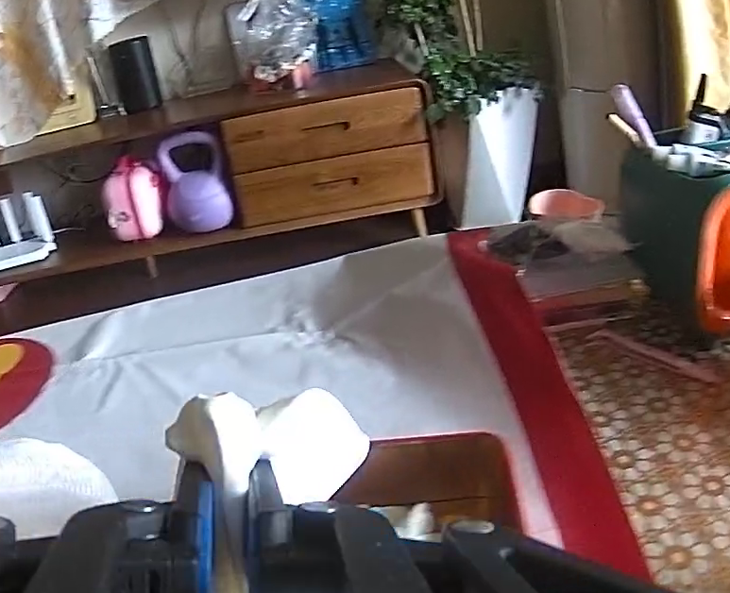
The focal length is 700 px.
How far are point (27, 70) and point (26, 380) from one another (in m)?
1.48

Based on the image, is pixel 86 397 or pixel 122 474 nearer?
pixel 122 474

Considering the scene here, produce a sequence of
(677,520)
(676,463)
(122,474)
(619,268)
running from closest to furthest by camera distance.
(677,520) → (676,463) → (122,474) → (619,268)

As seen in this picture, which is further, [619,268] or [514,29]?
[514,29]

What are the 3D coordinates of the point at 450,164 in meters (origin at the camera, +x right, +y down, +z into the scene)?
(0.232, -0.343, 1.828)

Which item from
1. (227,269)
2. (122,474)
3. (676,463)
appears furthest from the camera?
(227,269)

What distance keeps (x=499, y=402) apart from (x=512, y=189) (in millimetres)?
1469

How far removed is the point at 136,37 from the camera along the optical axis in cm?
185.4

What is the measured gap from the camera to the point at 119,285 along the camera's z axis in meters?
1.94

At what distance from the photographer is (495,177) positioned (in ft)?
6.02

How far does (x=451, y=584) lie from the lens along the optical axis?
0.08 m

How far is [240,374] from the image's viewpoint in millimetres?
598

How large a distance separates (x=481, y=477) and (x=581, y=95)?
157.8 cm

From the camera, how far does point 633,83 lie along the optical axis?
1.64 meters

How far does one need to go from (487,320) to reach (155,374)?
29.8 centimetres

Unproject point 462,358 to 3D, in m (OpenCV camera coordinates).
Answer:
(0.076, 0.047, 0.539)

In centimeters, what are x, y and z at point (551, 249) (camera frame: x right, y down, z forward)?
(16.2, -4.0, 59.1)

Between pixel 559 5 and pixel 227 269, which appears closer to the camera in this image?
pixel 559 5

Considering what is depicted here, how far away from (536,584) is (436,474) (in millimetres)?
334

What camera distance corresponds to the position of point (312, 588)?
0.09 m

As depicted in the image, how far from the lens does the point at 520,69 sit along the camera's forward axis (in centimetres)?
174.7

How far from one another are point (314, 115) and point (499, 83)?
480mm

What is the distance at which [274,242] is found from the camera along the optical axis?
6.395ft
